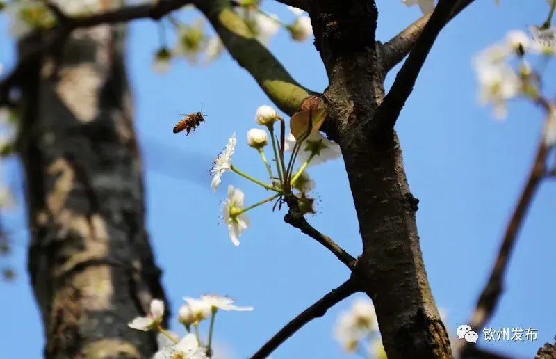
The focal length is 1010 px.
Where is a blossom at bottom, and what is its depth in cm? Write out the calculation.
Position in the image: (233, 214)
Endpoints: (233, 186), (236, 245)
Apparent span = √((236 - 233)² + (245 - 186)²) = 59 px
True span ≈ 2.5 cm
Depth = focal length · true span / apparent span = 1010 · 2.5 / 59 = 42.8 cm
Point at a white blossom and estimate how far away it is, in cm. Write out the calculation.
Position in the image: (217, 302)
Endpoints: (183, 298), (252, 308)
Apparent span = √((252 - 183)² + (308 - 298)²) = 70 px
True span ≈ 3.2 cm
Depth = focal length · true span / apparent span = 1010 · 3.2 / 70 = 46.2 cm
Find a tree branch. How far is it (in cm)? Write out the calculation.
Position in the image: (508, 245)
Endpoints: (464, 351), (543, 138)
Apparent span = √((543 - 464)² + (351 - 138)²) = 227 px
True span ≈ 12.7 cm
Depth = focal length · true span / apparent span = 1010 · 12.7 / 227 = 56.5 cm
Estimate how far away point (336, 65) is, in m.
0.365
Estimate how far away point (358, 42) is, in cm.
36.2
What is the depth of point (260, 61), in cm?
44.4
